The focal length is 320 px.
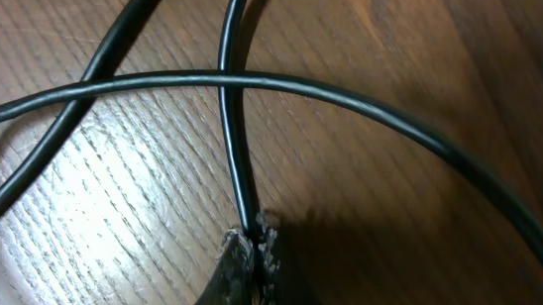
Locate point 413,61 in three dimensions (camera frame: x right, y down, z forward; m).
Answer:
(0.040, -0.026, 0.093)

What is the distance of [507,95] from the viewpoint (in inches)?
3.68

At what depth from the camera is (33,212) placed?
0.097 m

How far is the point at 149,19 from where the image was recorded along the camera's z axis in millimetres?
93

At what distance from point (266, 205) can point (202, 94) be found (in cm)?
3.8

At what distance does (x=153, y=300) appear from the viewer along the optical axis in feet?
0.322

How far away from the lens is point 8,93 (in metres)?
0.095

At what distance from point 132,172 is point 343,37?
0.074 m

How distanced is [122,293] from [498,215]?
0.379 ft

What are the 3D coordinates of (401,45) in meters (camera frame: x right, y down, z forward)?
(0.037, -0.030, 0.092)

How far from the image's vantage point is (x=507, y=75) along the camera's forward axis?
0.305ft

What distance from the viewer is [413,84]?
0.093 m

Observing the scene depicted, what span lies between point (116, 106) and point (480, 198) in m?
0.110

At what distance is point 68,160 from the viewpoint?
0.096m

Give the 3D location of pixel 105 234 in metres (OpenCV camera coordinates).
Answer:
(-0.052, 0.026, 0.097)

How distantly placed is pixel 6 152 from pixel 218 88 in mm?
71

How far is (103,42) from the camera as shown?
3.63 inches

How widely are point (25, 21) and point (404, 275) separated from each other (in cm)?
13.9
